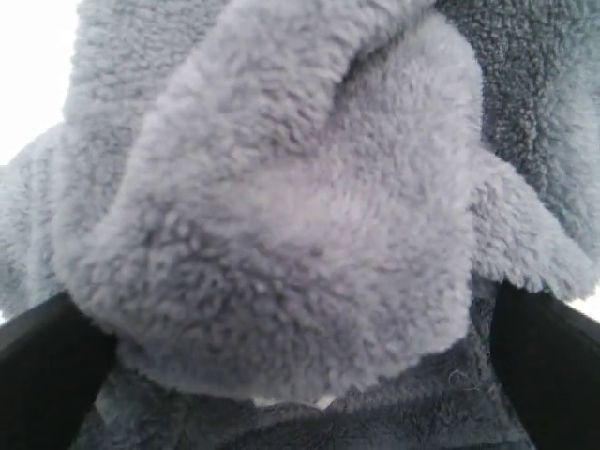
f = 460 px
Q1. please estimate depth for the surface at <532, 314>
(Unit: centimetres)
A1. 10.2 cm

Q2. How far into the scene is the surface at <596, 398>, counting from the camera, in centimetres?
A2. 8.2 cm

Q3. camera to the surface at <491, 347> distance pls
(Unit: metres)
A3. 0.122 m

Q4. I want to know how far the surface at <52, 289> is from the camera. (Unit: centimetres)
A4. 10.4 cm

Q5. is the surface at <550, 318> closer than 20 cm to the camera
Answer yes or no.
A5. yes

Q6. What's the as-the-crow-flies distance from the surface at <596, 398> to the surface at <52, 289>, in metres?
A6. 0.111 m

